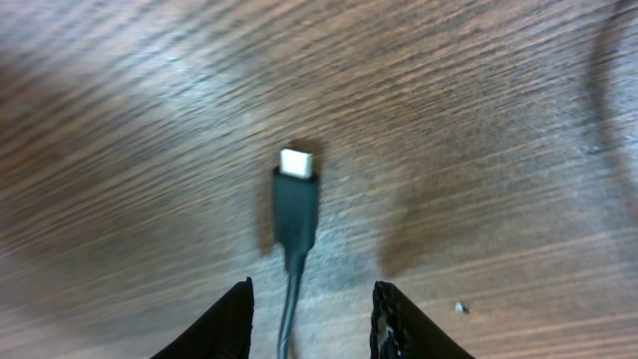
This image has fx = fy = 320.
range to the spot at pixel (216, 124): 8.2 centimeters.
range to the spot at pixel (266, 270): 10.5 centimeters.
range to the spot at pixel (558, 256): 8.9 centimeters.
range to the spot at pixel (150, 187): 9.5 centimeters.
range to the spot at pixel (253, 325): 12.1 centimeters.
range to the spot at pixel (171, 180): 9.2 centimeters.
